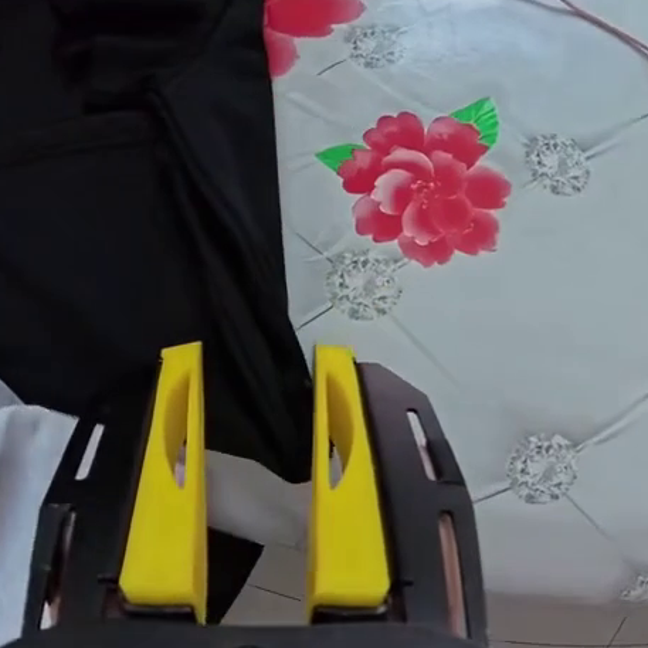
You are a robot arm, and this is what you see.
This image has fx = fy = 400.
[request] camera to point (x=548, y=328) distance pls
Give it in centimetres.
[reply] 17.6
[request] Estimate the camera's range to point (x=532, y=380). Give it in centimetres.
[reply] 17.4
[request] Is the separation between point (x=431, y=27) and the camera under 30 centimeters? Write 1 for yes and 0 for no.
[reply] 1
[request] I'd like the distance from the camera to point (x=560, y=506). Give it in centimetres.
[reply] 16.6
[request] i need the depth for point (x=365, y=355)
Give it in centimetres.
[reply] 18.7
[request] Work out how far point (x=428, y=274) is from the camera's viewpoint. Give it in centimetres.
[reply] 18.7
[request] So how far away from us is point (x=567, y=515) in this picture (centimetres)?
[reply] 16.5
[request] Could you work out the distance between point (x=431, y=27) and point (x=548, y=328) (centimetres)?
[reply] 17.6
